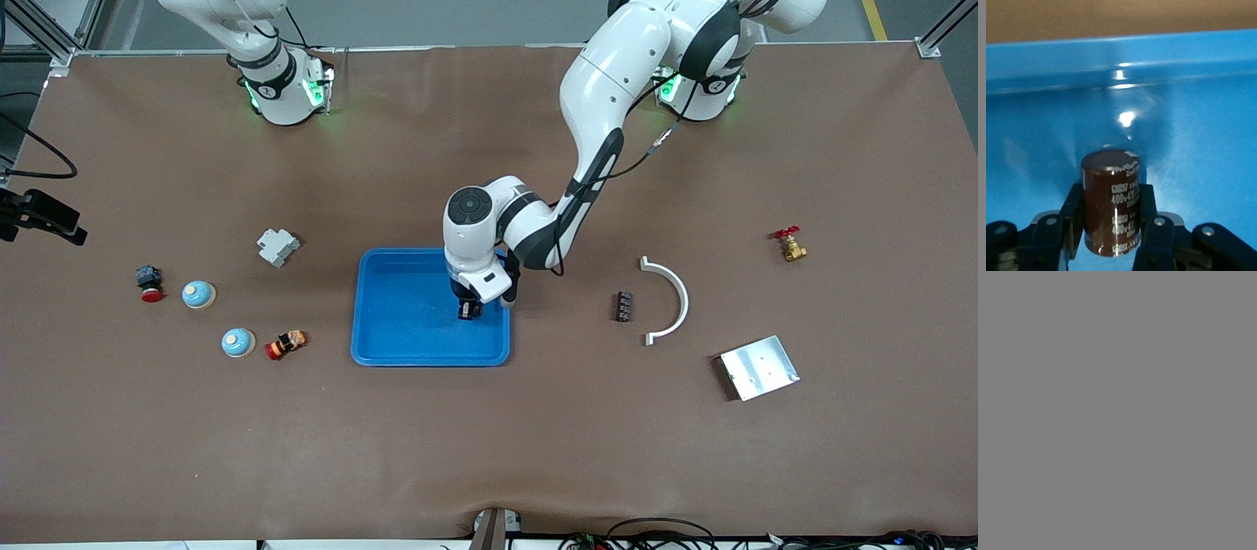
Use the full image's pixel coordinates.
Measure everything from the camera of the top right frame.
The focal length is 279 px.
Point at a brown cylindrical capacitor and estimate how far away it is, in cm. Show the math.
Pixel: (1111, 192)
Endpoints: (1109, 150), (1113, 256)
Size in pixels = √((1113 − 1109)² + (256 − 150)²) = 106 px
Physical size ≈ 5.2 cm
Distance from the camera = focal length × physical size / size in pixels = 279 × 5.2 / 106 = 13.7 cm
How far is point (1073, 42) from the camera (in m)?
0.114
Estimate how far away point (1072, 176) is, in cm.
15.7
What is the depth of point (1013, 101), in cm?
14.3
